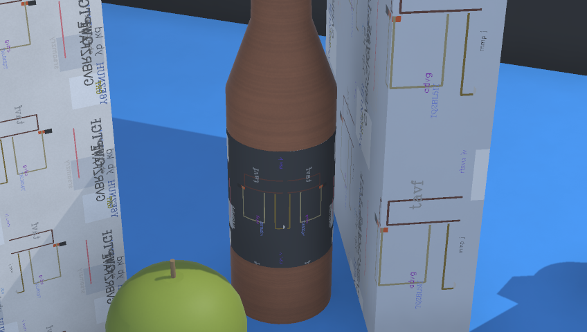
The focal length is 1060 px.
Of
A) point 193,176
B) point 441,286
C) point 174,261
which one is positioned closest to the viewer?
point 174,261

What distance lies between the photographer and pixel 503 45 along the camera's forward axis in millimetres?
914

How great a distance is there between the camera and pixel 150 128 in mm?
816

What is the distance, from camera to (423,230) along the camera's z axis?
55.4 centimetres

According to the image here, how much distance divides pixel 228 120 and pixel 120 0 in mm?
499

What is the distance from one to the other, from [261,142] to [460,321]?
0.497 ft

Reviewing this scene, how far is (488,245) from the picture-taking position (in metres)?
0.683

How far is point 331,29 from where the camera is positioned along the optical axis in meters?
0.678

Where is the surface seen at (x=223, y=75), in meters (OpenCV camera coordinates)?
(-0.059, -0.077, 0.898)

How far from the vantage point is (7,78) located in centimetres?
49.6

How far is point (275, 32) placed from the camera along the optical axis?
53.6 centimetres

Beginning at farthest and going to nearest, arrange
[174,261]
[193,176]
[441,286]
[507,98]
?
[507,98] > [193,176] > [441,286] > [174,261]

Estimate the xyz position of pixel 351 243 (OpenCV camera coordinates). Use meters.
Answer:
(0.035, 0.048, 0.649)

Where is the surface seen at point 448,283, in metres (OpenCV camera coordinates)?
(0.084, 0.064, 0.574)

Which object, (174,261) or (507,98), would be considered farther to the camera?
(507,98)

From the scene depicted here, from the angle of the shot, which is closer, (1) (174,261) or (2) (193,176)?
(1) (174,261)

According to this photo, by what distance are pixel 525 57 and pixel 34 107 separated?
0.522 metres

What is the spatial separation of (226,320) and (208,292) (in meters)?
0.017

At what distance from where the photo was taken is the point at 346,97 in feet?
2.086

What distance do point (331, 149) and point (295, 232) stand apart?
50 millimetres

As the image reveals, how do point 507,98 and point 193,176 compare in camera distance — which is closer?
point 193,176

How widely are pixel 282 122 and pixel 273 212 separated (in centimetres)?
5.6

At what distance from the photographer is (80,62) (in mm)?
509
